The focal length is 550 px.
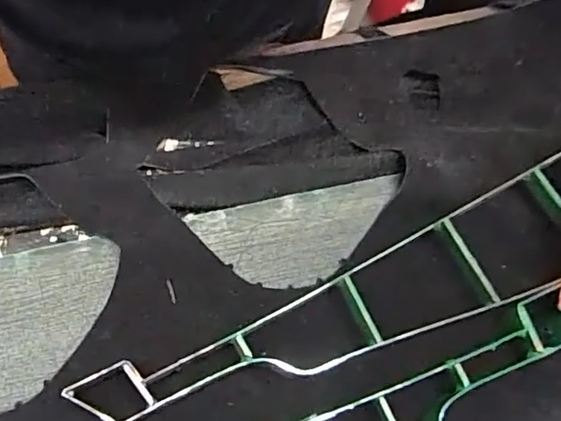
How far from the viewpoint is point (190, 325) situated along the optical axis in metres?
0.417

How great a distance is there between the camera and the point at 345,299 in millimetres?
426

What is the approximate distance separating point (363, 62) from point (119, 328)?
0.330 m

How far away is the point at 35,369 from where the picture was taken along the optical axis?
382mm

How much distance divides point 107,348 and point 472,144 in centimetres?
36.6

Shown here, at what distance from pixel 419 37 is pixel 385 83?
0.173 feet

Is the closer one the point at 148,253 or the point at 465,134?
the point at 148,253

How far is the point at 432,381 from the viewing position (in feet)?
1.340

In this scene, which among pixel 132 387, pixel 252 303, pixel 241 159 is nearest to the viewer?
pixel 132 387

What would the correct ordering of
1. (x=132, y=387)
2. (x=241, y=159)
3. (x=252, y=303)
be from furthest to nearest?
(x=241, y=159)
(x=252, y=303)
(x=132, y=387)

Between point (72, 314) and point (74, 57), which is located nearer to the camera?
point (72, 314)

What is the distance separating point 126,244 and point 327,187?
0.178 meters

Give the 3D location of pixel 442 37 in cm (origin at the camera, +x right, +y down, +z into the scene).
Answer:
(14.1, -15.0, 56.4)

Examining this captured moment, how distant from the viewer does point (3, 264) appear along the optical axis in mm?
411

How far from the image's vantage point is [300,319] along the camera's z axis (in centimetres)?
42.4

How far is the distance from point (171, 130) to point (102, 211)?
0.328 ft

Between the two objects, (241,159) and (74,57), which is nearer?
(74,57)

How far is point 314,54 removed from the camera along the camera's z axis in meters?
0.536

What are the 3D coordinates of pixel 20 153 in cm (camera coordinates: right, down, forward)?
(-22.0, -4.7, 44.7)

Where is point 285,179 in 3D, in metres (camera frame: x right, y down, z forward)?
(0.001, -0.024, 0.494)

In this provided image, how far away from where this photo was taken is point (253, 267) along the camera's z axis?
450 mm

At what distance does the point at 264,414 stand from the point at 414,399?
0.109m

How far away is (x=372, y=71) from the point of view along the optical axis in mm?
552
